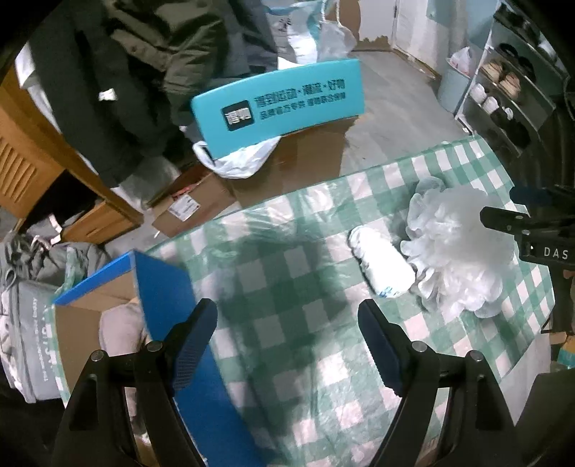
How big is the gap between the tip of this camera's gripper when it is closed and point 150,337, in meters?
0.122

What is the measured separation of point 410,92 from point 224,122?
1.153m

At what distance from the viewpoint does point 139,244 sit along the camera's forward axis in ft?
2.402

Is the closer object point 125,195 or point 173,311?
point 173,311

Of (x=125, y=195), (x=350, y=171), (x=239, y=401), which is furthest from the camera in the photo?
(x=350, y=171)

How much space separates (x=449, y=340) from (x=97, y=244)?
3.756 feet

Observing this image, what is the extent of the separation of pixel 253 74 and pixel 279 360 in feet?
1.542

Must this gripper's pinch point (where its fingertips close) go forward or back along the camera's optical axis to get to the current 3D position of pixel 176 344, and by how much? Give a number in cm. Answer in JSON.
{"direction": "back", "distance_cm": 5.9}

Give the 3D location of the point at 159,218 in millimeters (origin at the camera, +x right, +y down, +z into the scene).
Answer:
(-370, -70, 565)

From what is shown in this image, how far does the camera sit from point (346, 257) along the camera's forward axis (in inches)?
10.50

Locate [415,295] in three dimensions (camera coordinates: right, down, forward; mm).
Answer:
(168, 69, 245)

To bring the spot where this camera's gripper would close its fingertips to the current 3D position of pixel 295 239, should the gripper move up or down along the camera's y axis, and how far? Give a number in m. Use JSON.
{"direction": "up", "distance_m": 0.038}

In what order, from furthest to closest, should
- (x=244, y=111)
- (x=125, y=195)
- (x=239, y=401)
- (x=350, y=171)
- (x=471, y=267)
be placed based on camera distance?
1. (x=350, y=171)
2. (x=125, y=195)
3. (x=244, y=111)
4. (x=239, y=401)
5. (x=471, y=267)

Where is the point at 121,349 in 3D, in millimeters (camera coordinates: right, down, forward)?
(-235, 153, 220)

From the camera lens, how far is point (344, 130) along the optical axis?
49.1 centimetres

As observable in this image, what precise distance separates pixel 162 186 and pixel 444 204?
2.495 ft

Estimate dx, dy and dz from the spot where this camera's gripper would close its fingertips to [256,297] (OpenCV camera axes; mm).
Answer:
(-35, 30, 120)

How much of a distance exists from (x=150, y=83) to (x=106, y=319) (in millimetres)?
476

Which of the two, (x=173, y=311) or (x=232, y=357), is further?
(x=232, y=357)

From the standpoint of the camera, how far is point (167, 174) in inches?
25.79

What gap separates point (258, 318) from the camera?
9.54 inches

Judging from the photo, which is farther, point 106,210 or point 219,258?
point 106,210

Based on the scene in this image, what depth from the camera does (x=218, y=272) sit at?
25.8cm

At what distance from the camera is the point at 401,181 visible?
283mm

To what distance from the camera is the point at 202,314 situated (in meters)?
0.095

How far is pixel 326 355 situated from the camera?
9.00 inches

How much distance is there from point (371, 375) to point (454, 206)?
0.213 metres
